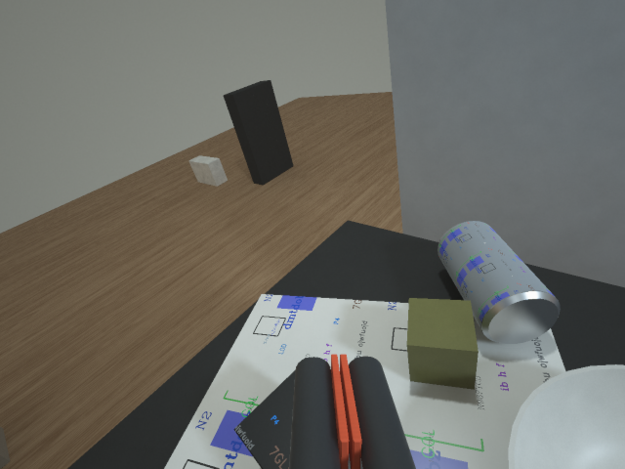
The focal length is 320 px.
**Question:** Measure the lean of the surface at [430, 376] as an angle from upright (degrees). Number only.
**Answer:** 0

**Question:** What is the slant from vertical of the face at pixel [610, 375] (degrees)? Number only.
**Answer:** 23

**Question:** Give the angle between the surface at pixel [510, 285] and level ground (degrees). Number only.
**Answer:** 12

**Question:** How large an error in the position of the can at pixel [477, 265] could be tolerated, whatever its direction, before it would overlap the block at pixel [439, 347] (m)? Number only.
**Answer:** 0.005

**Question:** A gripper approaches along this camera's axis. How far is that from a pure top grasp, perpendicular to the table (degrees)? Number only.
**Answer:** 57

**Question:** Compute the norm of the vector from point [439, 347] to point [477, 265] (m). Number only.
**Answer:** 0.099

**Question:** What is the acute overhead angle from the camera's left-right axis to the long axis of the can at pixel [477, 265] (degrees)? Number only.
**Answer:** 89

